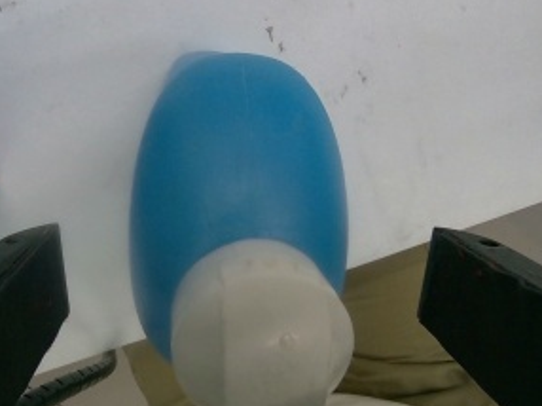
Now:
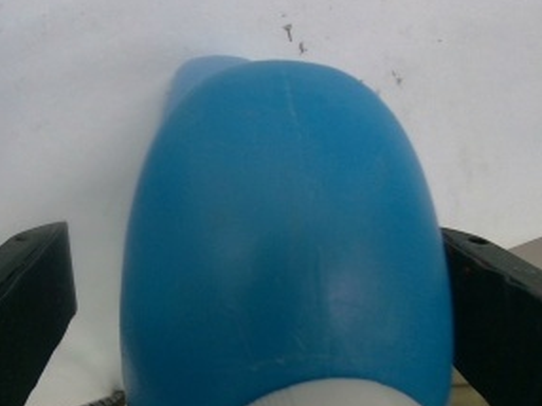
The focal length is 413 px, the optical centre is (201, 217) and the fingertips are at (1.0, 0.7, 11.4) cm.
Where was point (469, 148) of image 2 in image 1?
[424, 141]
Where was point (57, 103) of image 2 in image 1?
[69, 87]
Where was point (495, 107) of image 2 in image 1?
[446, 105]
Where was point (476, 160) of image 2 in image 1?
[430, 151]
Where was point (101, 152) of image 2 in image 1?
[105, 132]
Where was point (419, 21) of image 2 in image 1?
[382, 29]
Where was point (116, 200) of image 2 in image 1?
[118, 175]
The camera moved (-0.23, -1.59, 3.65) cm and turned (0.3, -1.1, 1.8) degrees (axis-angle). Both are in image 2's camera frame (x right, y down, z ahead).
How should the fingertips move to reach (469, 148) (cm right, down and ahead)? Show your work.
In image 1: (424, 141)
Lens distortion: small
Without the rotation = (424, 141) rotated by (-0.3, 1.1, -1.8) degrees = (432, 135)
Disparity in x = 432 - 469 = -37 px
Pixels from centre = 432 - 201 = 231 px
Depth = (focal length * move right - pixels from centre * move ahead) / disparity = (413 * (-0.23) - 231 * 3.65) / (-37) = (-94.99 - 843.15) / (-37) = -938.14 / (-37) = 25.4 cm
Right of the camera = (x - centre x) * depth / focal length = (469 - 201) * 25.4 / 413 = 16.5 cm
Down from the camera = (y - centre y) * depth / focal length = (148 - 217) * 25.4 / 413 = -4.2 cm
Offset = (right, down, depth) - fingertips = (16.5, -4.2, 25.4) - (1.0, 0.7, 11.4) = (15.5, -4.9, 14.0) cm
Between the fingers? no
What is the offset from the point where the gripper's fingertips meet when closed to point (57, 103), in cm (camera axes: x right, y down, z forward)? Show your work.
In image 1: (69, 87)
Lens distortion: small
Without the rotation = (69, 87) rotated by (-0.3, 1.1, -1.8) degrees = (74, 94)
Disparity in x = 74 - 57 = 17 px
Pixels from centre = 74 - 201 = -127 px
Depth = (focal length * move right - pixels from centre * move ahead) / disparity = (413 * (-0.23) - (-127) * 3.65) / 17 = (-94.99 - (-463.55)) / 17 = 368.56 / 17 = 21.7 cm
Right of the camera = (x - centre x) * depth / focal length = (57 - 201) * 21.7 / 413 = -7.6 cm
Down from the camera = (y - centre y) * depth / focal length = (103 - 217) * 21.7 / 413 = -6.0 cm
Offset = (right, down, depth) - fingertips = (-7.6, -6.0, 21.7) - (1.0, 0.7, 11.4) = (-8.6, -6.7, 10.3) cm
Between the fingers? no
